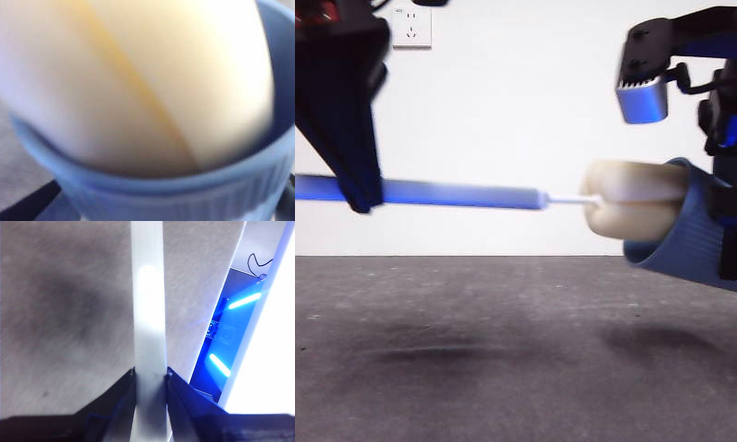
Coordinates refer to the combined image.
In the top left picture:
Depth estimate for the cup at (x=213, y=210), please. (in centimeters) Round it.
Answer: ~7 cm.
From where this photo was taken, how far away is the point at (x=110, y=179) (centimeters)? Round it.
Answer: ~7 cm.
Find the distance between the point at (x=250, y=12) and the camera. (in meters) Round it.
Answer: ~0.09 m.
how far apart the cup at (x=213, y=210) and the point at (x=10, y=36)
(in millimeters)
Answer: ~56 mm.
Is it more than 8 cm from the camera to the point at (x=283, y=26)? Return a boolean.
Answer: True
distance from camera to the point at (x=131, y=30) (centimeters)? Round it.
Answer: ~8 cm.
